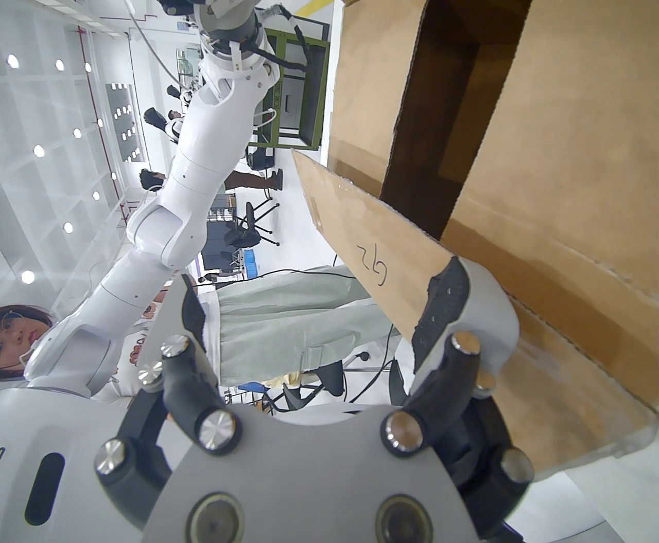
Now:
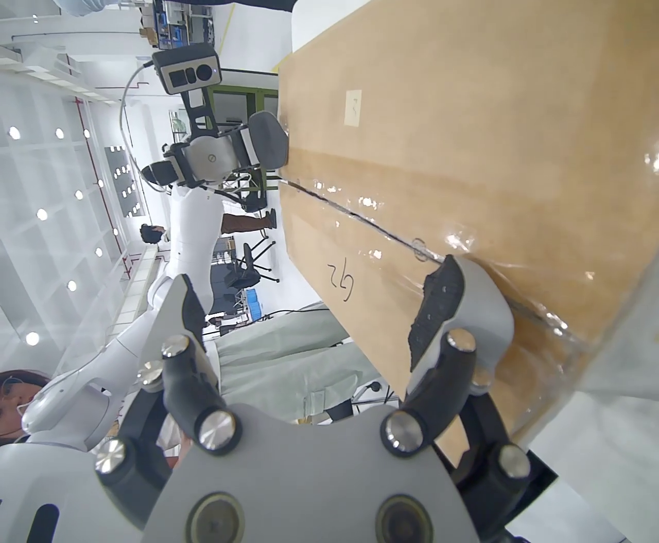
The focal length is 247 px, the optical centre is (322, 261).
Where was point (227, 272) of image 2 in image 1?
[227, 230]
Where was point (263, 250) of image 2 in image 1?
[266, 212]
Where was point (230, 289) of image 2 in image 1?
[229, 247]
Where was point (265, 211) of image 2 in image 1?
[272, 170]
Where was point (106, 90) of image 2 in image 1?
[111, 20]
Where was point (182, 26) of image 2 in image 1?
out of view
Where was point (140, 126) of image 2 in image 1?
[145, 64]
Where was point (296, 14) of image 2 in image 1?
out of view
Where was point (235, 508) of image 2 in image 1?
on the gripper
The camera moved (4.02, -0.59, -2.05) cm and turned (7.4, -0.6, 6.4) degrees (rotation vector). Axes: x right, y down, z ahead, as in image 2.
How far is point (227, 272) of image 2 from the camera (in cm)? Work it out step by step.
Same point in image 1: (227, 230)
Lens distortion: small
Corrected for the turn = (227, 230) rotated by (-7.4, 0.6, -6.4) degrees = (229, 273)
Disparity in x = 229 - 227 = 2 px, too small to triangulate
Depth: about 323.4 cm
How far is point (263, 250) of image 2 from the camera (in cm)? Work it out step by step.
Same point in image 1: (266, 212)
Lens distortion: small
Corrected for the turn = (266, 212) rotated by (-7.4, 0.6, -6.4) degrees = (266, 251)
Disparity in x = 266 - 263 = 3 px, too small to triangulate
Depth: about 346.7 cm
